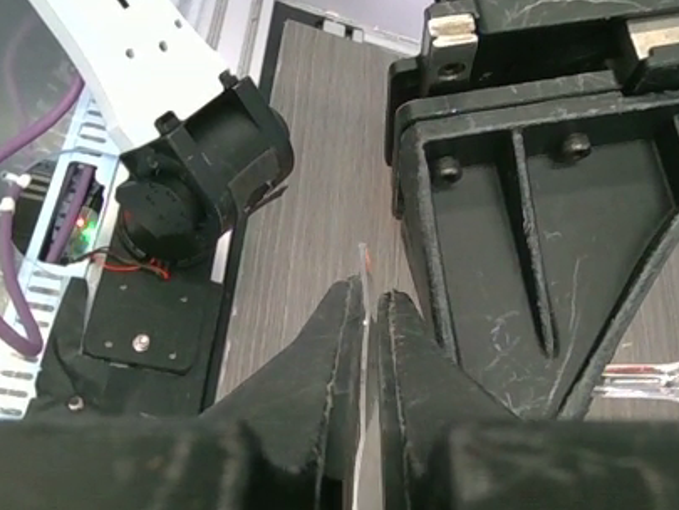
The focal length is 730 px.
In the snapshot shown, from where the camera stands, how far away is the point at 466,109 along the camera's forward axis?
0.498ft

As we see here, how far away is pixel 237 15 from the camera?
24.83 inches

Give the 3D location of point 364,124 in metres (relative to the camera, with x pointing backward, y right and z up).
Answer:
(-0.627, 0.023, 0.114)

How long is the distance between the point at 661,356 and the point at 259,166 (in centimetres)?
41.2

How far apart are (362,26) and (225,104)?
0.353 m

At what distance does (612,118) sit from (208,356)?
1.258 ft

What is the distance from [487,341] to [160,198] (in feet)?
0.952

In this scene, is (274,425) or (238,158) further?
(238,158)

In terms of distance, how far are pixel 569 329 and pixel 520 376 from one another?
15 millimetres

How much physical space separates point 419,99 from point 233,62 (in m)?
0.485

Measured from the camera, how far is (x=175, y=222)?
1.352 feet

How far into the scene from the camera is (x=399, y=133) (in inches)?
6.20

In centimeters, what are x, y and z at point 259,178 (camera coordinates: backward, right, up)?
(-41.2, -4.5, 4.4)

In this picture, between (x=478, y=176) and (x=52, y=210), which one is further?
(x=52, y=210)

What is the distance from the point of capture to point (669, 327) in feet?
2.090

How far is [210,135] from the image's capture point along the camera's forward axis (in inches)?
15.65

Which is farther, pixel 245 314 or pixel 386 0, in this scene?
pixel 386 0

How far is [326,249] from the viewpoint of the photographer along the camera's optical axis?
1.833ft

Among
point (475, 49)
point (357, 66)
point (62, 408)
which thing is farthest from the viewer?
point (357, 66)

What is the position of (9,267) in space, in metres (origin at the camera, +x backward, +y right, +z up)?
(-0.468, -0.207, -0.007)

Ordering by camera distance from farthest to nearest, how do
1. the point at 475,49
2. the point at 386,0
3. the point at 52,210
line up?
the point at 386,0 > the point at 52,210 > the point at 475,49

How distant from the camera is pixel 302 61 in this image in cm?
63.6

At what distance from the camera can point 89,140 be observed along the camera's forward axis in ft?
1.748
